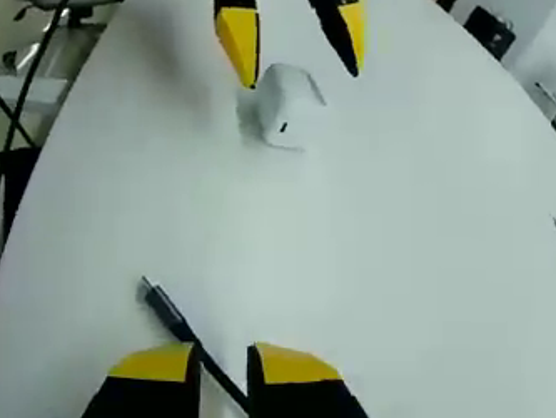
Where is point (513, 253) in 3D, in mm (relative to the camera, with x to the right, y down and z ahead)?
(229, 44, 282)

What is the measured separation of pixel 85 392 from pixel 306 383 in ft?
0.27

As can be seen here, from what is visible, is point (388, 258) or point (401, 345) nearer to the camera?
point (401, 345)

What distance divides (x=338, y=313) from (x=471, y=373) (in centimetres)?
10.8

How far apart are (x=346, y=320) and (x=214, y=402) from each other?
7.7cm

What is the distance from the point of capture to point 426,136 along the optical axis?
1.098 feet

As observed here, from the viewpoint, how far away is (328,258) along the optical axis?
188 mm

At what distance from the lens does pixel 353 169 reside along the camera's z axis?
24.4 centimetres

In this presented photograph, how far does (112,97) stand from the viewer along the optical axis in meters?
0.19

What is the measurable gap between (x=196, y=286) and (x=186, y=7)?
0.967 feet

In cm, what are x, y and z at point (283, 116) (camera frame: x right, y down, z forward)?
(0.4, -5.4, 20.4)

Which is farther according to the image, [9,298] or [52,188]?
[52,188]

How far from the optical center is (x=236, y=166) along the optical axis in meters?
0.20

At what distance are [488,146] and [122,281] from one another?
18.24 inches

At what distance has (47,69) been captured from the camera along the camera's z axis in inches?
42.07

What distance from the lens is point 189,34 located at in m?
0.27

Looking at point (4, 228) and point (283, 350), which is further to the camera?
point (4, 228)

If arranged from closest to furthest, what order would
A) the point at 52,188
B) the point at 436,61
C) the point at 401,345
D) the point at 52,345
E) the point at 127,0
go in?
the point at 52,345
the point at 52,188
the point at 401,345
the point at 127,0
the point at 436,61

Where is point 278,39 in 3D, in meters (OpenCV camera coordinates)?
(0.005, -0.174, 0.334)

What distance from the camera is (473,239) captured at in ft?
0.86

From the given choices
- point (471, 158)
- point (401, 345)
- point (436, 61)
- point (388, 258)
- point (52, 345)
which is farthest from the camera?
point (436, 61)

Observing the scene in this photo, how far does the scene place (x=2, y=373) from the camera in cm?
9.0

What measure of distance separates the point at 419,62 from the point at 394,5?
0.41 meters
